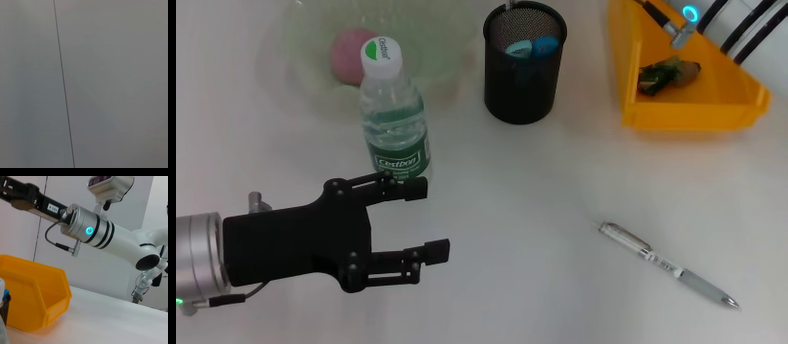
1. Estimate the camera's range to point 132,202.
31.1 inches
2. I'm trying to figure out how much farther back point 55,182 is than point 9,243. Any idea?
5.7 inches
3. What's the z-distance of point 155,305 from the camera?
96.9 inches
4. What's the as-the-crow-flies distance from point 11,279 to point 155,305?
90.6 inches
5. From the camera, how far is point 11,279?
16.6 inches
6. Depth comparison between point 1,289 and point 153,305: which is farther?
point 153,305
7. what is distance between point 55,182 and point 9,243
12.5 inches
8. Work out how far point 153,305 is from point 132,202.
75.9 inches
